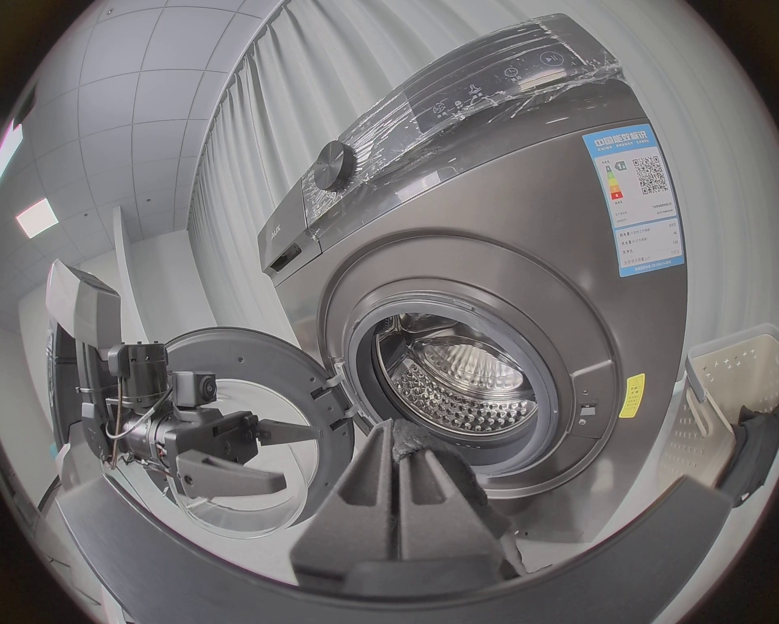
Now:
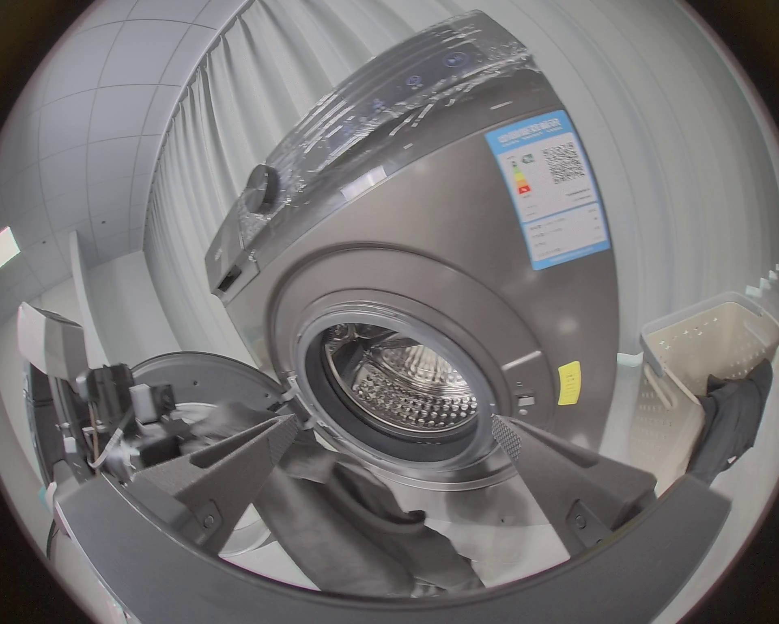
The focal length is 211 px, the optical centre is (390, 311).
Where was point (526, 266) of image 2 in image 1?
[613, 271]
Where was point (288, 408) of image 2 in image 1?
[332, 394]
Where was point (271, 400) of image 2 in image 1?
[315, 385]
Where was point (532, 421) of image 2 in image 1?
[589, 432]
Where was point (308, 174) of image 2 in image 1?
[392, 153]
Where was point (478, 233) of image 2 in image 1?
[571, 233]
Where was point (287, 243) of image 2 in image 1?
[359, 224]
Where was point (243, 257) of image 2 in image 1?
[305, 236]
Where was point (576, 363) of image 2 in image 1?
[642, 376]
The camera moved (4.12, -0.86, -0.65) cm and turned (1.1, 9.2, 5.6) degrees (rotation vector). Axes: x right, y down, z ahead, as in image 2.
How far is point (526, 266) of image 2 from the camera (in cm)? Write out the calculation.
Same point in image 1: (613, 271)
Lens distortion: too large to triangulate
Depth ≈ 14.6 cm
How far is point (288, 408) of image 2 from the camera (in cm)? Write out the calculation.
Same point in image 1: (332, 394)
Lens distortion: too large to triangulate
Depth ≈ 35.9 cm
